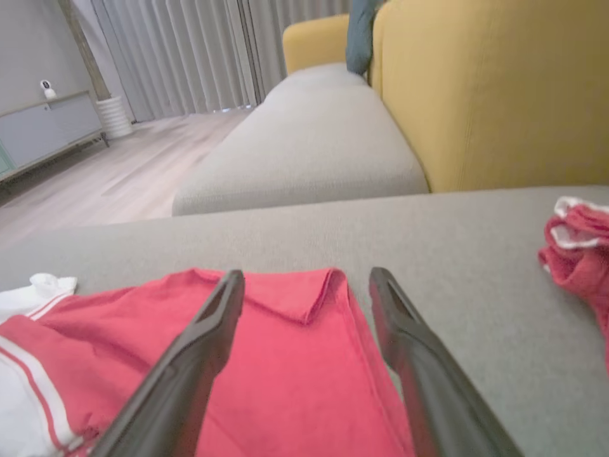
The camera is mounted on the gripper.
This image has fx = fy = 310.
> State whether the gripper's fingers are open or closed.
Open
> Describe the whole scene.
A gripper with two dark fingers is positioned over red and white cloth items lying on a grey sofa seat. The sofa has a yellow back with a dark teal cushion farther along it. Behind it are a light floor, vertical window coverings, a low cabinet and a white pot.
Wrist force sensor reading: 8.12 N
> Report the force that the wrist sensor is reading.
The wrist force sensor reads 8.12 N.
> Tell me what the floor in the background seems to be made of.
Light wood or wood-look planks
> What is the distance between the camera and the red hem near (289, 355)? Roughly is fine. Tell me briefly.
The camera is separated from the red hem near (289, 355) by 23 cm.
